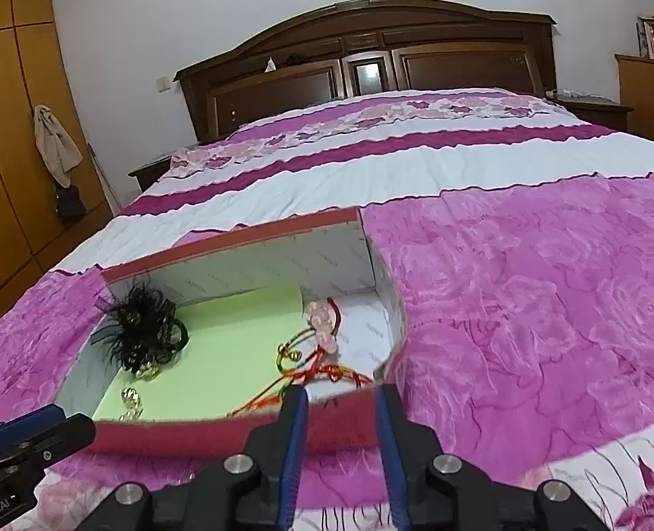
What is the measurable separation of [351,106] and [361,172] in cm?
87.8

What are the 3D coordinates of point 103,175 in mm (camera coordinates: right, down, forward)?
(-1544, -662, 2154)

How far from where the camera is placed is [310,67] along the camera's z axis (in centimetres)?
165.5

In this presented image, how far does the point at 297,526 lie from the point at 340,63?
1.867 metres

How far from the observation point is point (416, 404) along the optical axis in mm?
206

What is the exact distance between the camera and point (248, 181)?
833 mm

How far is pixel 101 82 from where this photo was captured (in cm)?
182.6

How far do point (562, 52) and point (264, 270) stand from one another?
210.0cm

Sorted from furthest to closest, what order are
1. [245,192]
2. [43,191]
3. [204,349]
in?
[43,191] → [245,192] → [204,349]

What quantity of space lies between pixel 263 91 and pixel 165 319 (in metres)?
1.718

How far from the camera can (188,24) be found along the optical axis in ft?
5.383

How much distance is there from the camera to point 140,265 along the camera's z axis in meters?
0.320

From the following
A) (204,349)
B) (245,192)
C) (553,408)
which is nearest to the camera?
(553,408)

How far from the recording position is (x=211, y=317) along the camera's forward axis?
1.111 feet

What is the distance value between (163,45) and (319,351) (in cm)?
220.5

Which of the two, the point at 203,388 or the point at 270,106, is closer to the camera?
the point at 203,388

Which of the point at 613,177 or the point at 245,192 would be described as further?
the point at 245,192

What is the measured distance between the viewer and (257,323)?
324 millimetres

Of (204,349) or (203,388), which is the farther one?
(204,349)

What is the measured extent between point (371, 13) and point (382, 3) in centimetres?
8.0

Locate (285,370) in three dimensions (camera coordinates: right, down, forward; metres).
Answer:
(-0.030, 0.075, 0.258)

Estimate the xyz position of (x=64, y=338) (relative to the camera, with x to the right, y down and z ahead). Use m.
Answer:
(-0.317, 0.078, 0.352)

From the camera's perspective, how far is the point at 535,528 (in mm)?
53
